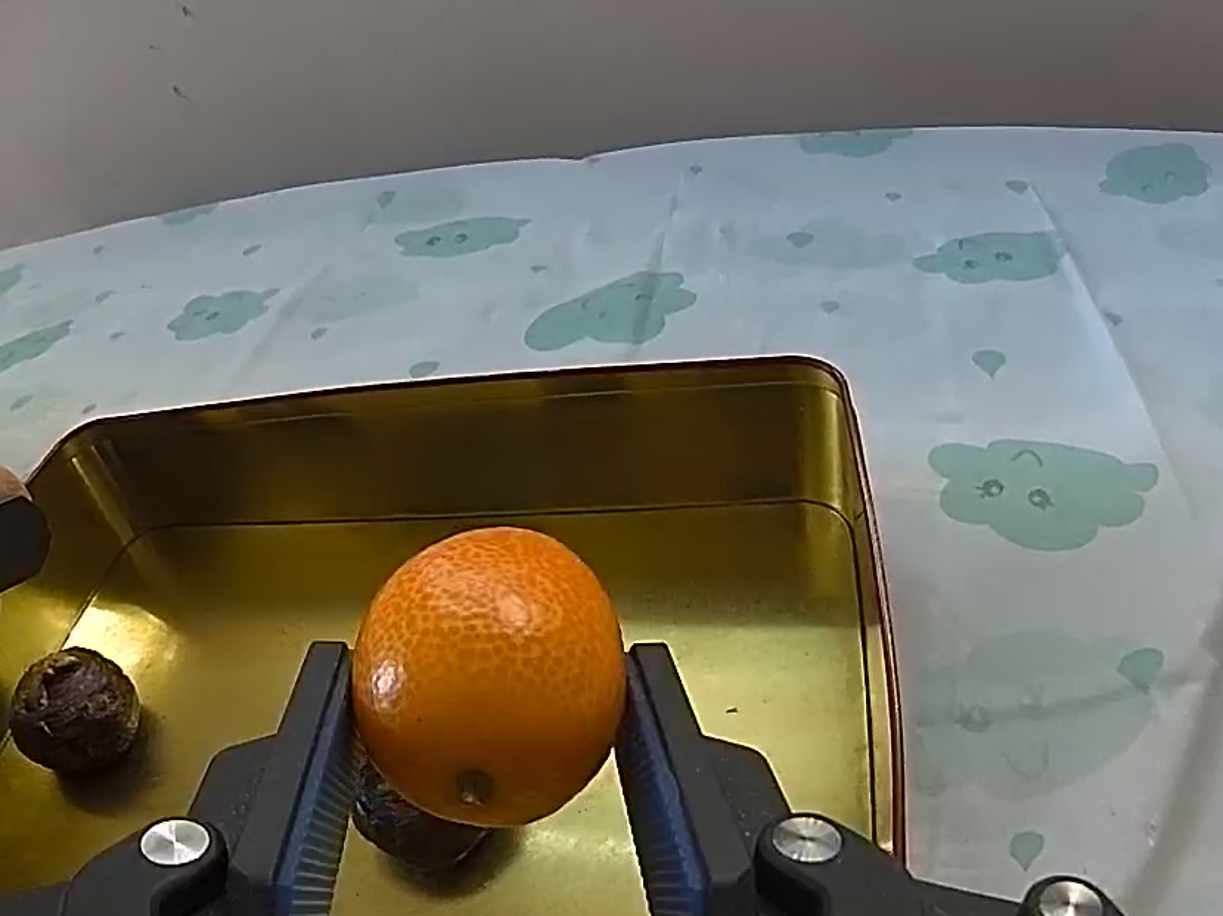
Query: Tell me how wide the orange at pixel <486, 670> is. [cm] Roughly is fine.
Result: ~3 cm
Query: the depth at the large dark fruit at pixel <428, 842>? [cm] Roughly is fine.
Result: ~18 cm
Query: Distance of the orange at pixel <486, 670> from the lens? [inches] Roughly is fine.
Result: ~4 in
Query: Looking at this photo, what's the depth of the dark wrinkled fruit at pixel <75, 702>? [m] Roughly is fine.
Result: ~0.22 m
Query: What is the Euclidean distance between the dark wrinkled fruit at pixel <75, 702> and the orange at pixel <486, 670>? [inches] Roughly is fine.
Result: ~6 in
